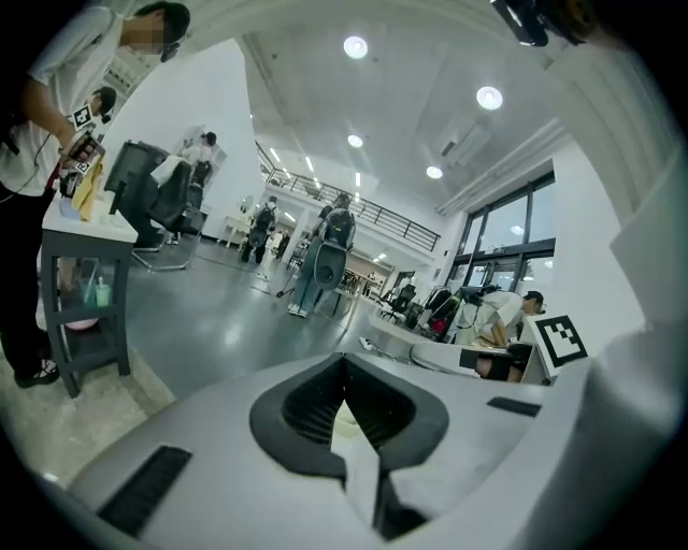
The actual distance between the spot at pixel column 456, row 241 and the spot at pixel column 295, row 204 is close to 6.08 m.
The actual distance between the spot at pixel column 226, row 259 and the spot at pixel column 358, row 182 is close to 6.53 m.
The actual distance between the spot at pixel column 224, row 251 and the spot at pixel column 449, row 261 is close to 6.37 m.
